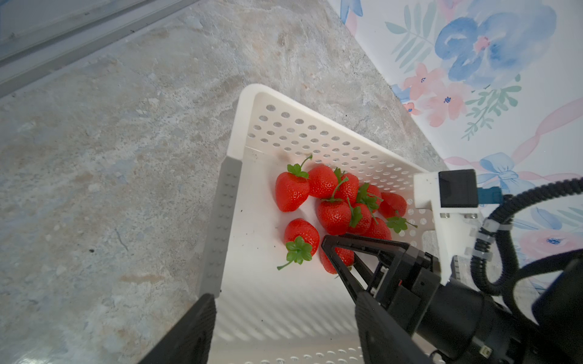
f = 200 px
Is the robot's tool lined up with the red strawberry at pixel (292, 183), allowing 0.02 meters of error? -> yes
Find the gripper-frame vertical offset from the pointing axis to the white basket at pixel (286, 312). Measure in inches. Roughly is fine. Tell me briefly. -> Go 5 inches down.
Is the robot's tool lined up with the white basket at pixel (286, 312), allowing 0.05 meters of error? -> no
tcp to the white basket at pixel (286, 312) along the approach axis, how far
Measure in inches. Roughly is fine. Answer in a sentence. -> To be level with the white basket at pixel (286, 312), the gripper must still advance 3 inches.
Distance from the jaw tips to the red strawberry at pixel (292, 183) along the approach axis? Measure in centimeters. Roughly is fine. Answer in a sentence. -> The red strawberry at pixel (292, 183) lies ahead of the gripper tips, along the gripper axis, by 13 centimeters.
